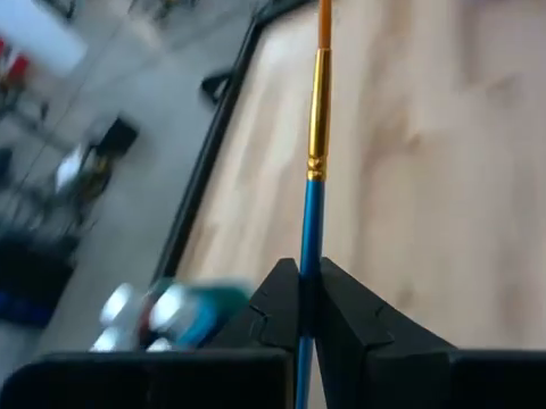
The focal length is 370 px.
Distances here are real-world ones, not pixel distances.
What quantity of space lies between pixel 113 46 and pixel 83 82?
0.59m

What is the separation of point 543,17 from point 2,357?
3192 millimetres

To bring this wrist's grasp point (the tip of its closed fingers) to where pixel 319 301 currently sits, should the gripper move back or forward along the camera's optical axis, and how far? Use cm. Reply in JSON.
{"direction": "back", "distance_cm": 2.1}

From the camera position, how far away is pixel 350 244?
0.33 metres

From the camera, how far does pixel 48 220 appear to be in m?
3.09

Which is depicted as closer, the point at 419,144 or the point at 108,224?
the point at 419,144

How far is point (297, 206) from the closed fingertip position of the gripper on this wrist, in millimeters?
281

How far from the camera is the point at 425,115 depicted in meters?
0.35

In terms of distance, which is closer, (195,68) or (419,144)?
(419,144)

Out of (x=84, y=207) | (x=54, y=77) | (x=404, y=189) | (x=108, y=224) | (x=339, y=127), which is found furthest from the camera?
(x=54, y=77)

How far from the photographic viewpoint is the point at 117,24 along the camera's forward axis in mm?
4523

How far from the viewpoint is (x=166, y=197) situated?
2361 millimetres

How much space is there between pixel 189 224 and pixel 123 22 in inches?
200.52

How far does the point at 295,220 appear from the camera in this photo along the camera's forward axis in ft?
1.25

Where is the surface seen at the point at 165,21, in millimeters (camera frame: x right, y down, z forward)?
(-1288, -2198, 4396)

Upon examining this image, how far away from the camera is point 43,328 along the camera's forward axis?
94.95 inches

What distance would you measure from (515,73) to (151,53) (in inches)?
173.60

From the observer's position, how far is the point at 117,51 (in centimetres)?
459.2

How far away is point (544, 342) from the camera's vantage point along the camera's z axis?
0.706 ft

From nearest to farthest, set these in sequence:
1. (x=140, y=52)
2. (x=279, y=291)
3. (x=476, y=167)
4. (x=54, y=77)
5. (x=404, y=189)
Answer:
1. (x=279, y=291)
2. (x=476, y=167)
3. (x=404, y=189)
4. (x=54, y=77)
5. (x=140, y=52)

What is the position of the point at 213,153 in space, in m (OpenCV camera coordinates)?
(-0.086, -0.072, 0.529)

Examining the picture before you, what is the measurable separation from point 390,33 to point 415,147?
187 mm

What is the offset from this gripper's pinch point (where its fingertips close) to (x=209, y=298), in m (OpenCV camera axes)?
(-0.061, 0.056, 0.189)

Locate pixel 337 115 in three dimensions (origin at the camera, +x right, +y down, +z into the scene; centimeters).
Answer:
(7.4, -10.3, 42.7)

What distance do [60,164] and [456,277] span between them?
12.633 ft

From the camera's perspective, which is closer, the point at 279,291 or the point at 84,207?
the point at 279,291

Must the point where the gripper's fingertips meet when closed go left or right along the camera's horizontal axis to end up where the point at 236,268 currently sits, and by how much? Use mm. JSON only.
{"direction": "left", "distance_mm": 49}
